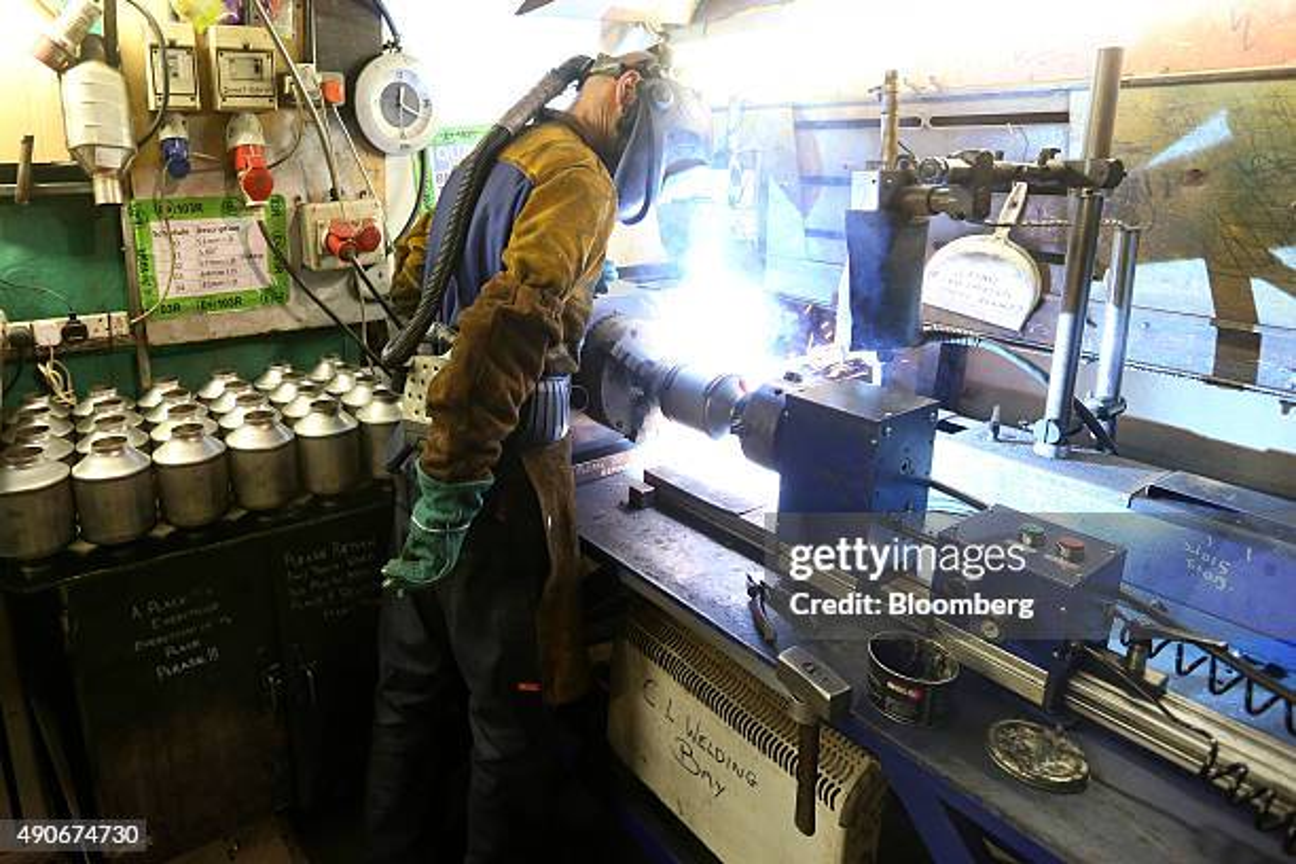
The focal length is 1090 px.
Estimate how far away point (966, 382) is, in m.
2.802
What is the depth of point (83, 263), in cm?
246.3
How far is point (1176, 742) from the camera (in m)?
1.445
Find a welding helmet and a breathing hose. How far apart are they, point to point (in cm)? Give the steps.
Welding helmet: pixel (655, 136), depth ≈ 207.2 cm
Breathing hose: pixel (469, 204), depth ≈ 209.6 cm
Gap across the image ≈ 38.0 cm
Depth gap = 209.6 − 207.2 = 2.4 cm
Total distance = √(gap across the image² + depth gap²) = √(38.0² + 2.4²) = 38.1 cm
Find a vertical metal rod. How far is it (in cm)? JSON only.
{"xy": [1078, 265], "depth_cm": 186.9}
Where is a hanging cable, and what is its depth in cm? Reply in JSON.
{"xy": [314, 295], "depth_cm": 277.7}
